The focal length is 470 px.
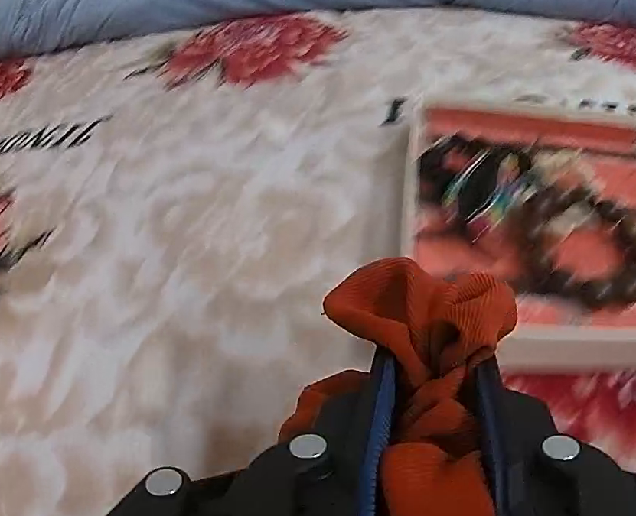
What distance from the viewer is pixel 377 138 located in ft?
1.26

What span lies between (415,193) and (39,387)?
26.6 cm

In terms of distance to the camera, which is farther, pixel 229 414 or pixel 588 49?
pixel 588 49

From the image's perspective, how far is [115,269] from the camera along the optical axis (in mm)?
303

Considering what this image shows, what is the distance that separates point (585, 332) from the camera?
188 millimetres

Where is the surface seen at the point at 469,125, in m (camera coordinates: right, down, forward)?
(0.124, -0.112, 0.371)

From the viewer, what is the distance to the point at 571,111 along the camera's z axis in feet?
1.14

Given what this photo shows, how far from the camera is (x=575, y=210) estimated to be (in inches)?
10.48

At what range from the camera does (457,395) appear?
0.10m

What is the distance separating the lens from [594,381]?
0.680ft

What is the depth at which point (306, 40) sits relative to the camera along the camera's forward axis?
594 millimetres

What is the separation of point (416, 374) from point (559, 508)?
0.05 m

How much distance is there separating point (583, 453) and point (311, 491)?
0.155 ft

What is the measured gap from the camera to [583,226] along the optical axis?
27.4 centimetres

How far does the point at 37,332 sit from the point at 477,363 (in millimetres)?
281

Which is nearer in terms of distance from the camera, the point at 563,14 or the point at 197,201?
the point at 197,201

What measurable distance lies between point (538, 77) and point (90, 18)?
732 millimetres

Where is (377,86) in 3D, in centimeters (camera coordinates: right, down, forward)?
(5.6, -17.5, 45.9)

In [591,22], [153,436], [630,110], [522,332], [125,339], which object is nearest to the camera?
[522,332]

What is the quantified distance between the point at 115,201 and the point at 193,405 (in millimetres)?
206

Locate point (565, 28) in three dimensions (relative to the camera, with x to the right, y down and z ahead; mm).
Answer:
(363, -359, 593)

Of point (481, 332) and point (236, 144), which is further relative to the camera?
point (236, 144)

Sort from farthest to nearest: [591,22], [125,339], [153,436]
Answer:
[591,22], [125,339], [153,436]
